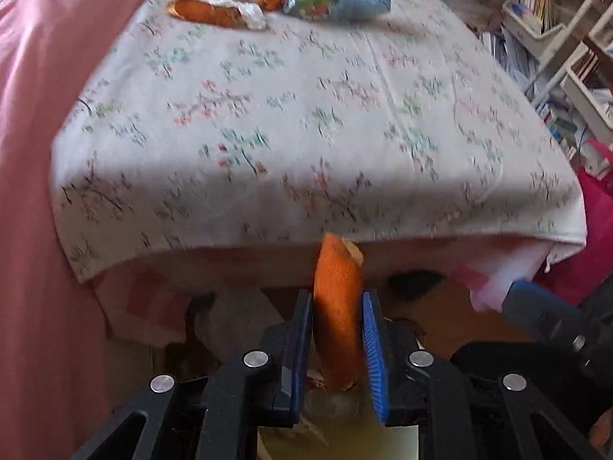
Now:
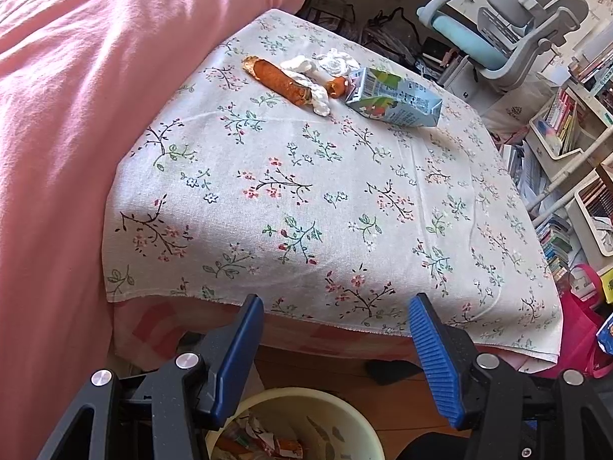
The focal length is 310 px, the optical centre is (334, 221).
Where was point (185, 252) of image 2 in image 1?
[132, 203]
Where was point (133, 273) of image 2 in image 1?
[92, 245]
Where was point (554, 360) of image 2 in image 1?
[582, 241]
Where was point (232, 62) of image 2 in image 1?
[155, 13]
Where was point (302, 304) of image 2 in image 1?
[272, 225]
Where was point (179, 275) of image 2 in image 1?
[137, 231]
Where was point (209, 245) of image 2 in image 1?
[149, 185]
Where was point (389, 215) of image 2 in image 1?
[349, 105]
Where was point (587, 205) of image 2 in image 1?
[582, 80]
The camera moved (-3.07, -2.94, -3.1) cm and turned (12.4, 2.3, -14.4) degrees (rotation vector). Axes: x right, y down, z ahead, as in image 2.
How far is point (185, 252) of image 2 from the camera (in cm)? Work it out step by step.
In image 1: (132, 203)
Lens distortion: too large to triangulate
Depth ≈ 19.6 cm
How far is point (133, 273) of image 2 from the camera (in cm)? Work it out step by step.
In image 1: (92, 245)
Lens distortion: too large to triangulate
Depth ≈ 18.7 cm
